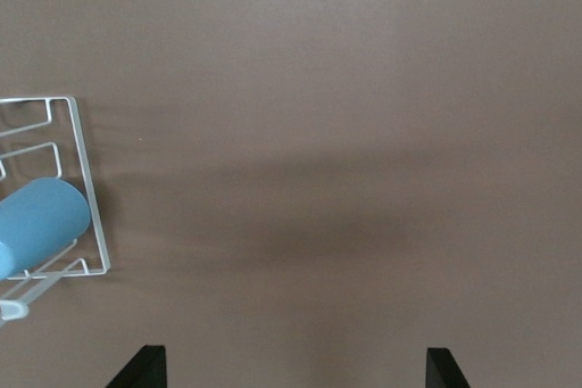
- Measured only along the gripper's pointing direction, how far away from the fingertips is the light-blue cup?
- I'd say 28.5 cm.
- wrist cam: the light-blue cup above or below the jaws' center line, how far
- I'd say 0.8 cm up.
- Lateral offset, tool tip to the light-blue cup?
- 28.0 cm to the left, roughly.
